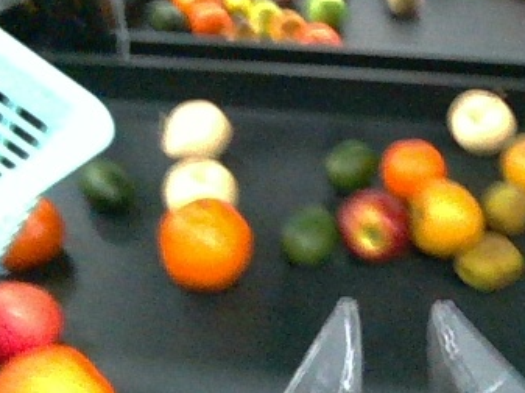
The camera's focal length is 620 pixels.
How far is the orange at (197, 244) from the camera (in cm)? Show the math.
True size: about 9.8 cm
Opposite edges: (159, 244), (253, 244)
Apparent size = 253 - 159 = 94 px
Distance = focal length * true size / apparent size = 620 * 9.8 / 94 = 64.6 cm
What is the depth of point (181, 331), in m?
0.63
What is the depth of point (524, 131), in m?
0.99
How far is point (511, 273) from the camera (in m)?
0.67
